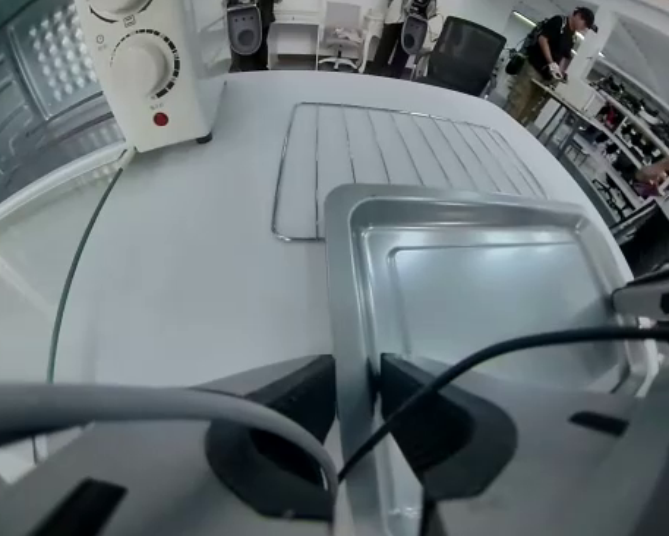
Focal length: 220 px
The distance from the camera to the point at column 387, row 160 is 7.5 in.
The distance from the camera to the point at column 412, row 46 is 64.6 in.
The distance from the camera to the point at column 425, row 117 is 9.7 in.
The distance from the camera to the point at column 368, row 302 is 5.3 in.
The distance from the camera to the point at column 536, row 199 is 5.9 in.
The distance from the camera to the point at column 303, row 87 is 10.5 in.
